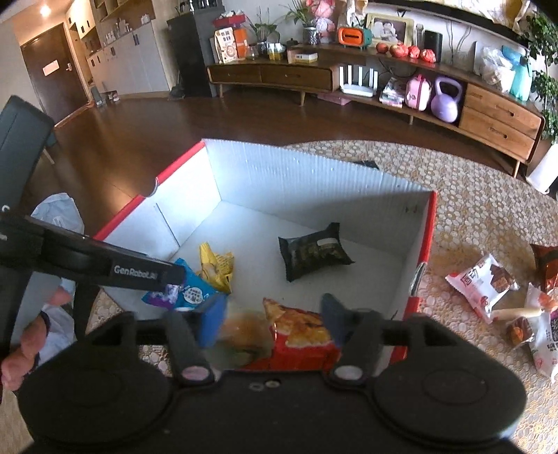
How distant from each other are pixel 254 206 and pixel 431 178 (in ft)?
0.99

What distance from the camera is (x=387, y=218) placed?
0.25 m

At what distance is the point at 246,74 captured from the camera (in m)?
1.75

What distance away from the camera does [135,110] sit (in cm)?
247.9

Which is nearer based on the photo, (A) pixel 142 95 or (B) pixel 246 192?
(B) pixel 246 192

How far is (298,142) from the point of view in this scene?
142.3 centimetres

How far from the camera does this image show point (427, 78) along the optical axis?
1123 millimetres

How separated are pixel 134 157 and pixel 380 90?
70.32 inches

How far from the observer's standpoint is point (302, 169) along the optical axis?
0.894 ft

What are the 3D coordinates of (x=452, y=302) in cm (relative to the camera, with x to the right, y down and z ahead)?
(20.4, 7.4, 23.8)

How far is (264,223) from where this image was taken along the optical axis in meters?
0.34

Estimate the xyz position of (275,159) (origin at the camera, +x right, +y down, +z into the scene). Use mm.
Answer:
(2, -87, 282)

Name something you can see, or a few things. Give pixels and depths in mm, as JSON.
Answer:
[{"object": "wooden sideboard", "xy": [384, 87], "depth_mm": 1378}, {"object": "yellow bag", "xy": [215, 264], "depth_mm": 267}, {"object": "orange-red chip bag", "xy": [300, 339], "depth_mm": 177}, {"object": "black snack bag", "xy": [312, 253], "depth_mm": 271}]

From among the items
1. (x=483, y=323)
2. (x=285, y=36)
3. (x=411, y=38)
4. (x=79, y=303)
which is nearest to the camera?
(x=483, y=323)

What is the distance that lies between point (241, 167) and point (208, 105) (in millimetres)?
2096

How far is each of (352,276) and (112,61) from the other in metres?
4.16

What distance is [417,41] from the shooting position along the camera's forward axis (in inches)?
43.43

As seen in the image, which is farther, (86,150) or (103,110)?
(103,110)
